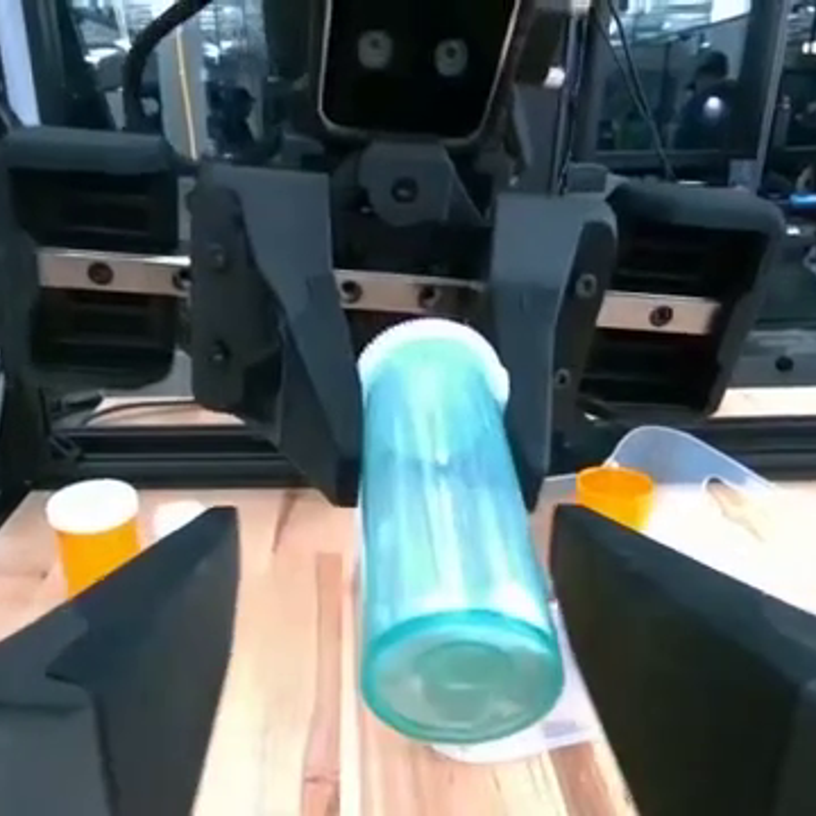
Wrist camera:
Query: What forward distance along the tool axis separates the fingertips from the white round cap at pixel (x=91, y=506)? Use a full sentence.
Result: The gripper's remaining advance to be level with the white round cap at pixel (x=91, y=506) is 237 mm.
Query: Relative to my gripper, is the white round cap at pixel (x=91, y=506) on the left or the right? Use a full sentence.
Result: Relative to my fingers, the white round cap at pixel (x=91, y=506) is on my left.
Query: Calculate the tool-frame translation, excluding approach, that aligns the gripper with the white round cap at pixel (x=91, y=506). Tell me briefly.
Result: Move 137 mm to the left and 123 mm down.
